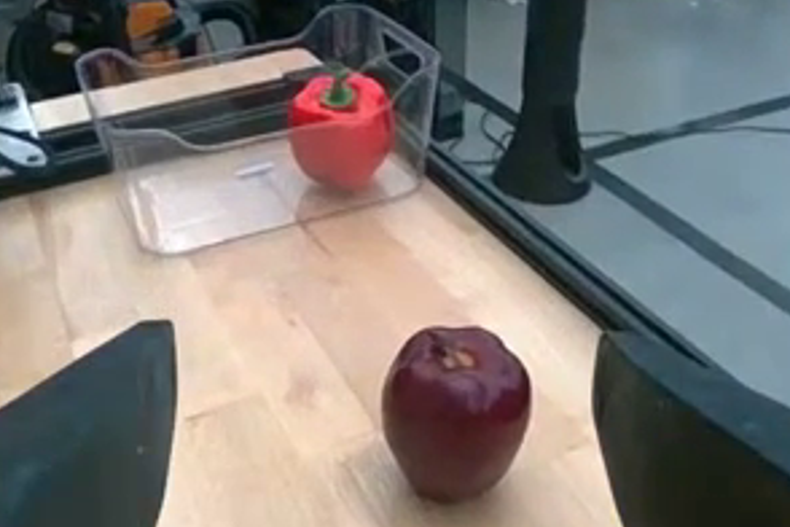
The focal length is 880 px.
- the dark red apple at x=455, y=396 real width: 7 cm.
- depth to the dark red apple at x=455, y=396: 39 cm.
